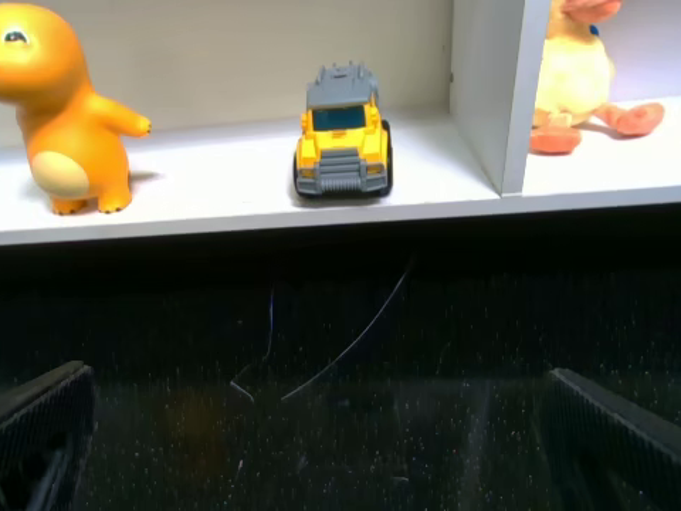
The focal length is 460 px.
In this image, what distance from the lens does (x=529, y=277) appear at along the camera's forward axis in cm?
37.6

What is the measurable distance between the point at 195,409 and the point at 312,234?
215 millimetres

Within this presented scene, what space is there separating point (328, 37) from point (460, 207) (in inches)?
8.73

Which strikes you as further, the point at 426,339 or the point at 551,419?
the point at 426,339

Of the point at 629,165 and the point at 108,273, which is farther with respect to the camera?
the point at 108,273

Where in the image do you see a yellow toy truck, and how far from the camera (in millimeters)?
(341, 131), 287 millimeters

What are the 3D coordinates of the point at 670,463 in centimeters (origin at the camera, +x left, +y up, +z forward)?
(-4.6, -2.9, 7.0)

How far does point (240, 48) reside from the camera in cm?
42.0

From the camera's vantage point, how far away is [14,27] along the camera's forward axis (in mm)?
233

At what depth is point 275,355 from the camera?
0.323 m

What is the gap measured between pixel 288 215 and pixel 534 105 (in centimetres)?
15.5

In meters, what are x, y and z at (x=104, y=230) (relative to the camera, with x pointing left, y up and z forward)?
(0.165, 0.017, 0.306)

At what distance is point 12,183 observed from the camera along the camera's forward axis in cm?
38.6

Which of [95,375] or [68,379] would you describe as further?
[95,375]

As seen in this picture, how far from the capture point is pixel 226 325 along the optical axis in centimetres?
35.2

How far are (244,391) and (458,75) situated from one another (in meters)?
0.299

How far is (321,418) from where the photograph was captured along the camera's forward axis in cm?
27.8

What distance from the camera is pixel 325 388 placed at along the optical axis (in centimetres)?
29.7
